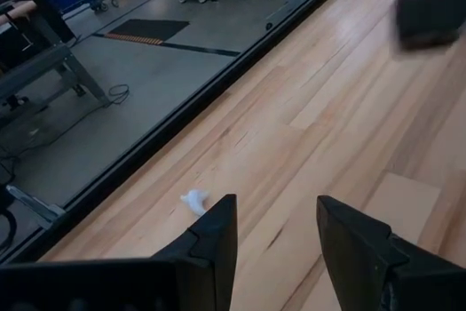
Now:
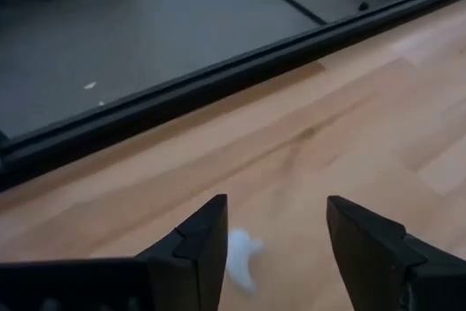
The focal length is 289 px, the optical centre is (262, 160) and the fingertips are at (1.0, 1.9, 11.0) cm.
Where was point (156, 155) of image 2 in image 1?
[146, 178]
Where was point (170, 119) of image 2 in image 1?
[152, 155]
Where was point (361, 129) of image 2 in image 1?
[256, 117]
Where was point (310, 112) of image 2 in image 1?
[226, 120]
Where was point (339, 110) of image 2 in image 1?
[241, 113]
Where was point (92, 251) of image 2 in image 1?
[116, 242]
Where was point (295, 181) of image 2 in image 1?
[222, 158]
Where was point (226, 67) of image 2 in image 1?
[175, 113]
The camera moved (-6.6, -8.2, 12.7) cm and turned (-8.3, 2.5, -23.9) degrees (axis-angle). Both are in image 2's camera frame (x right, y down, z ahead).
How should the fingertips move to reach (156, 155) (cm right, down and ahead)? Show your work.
In image 1: (146, 178)
Lens distortion: small
Corrected for the turn = (146, 178) rotated by (8.3, -2.5, 23.9) degrees = (141, 84)
Parallax in y = 84 - 155 = -71 px
Pixels from centre = 84 - 160 = -76 px
Depth = (focal length · move down - pixels from centre · move ahead) / parallax = (289 · (-8.2) - (-76) · 12.7) / (-71) = (-2369.8 - (-965.2)) / (-71) = -1404.6 / (-71) = 19.8 cm
Right of the camera = (x - centre x) · depth / focal length = (156 - 262) · 19.8 / 289 = -7.3 cm
Down from the camera = (y - centre y) · depth / focal length = (155 - 160) · 19.8 / 289 = -0.3 cm
Offset = (right, down, depth) - fingertips = (-7.3, -0.3, 19.8) - (1.0, 1.9, 11.0) = (-8.3, -2.2, 8.8) cm
Between the fingers? no
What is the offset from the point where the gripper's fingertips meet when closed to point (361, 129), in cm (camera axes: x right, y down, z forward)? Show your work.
In image 1: (256, 117)
Lens distortion: small
Corrected for the turn = (256, 117) rotated by (8.3, -2.5, 23.9) degrees = (271, 73)
Parallax in x = 271 - 361 = -90 px
Pixels from centre = 271 - 262 = 9 px
Depth = (focal length · move right - pixels from centre · move ahead) / parallax = (289 · (-6.6) - 9 · 12.7) / (-90) = (-1907.4 - 114.3) / (-90) = -2021.7 / (-90) = 22.5 cm
Right of the camera = (x - centre x) · depth / focal length = (361 - 262) · 22.5 / 289 = 7.7 cm
Down from the camera = (y - centre y) · depth / focal length = (129 - 160) · 22.5 / 289 = -2.4 cm
Offset = (right, down, depth) - fingertips = (7.7, -2.4, 22.5) - (1.0, 1.9, 11.0) = (6.7, -4.3, 11.5) cm
Between the fingers? no
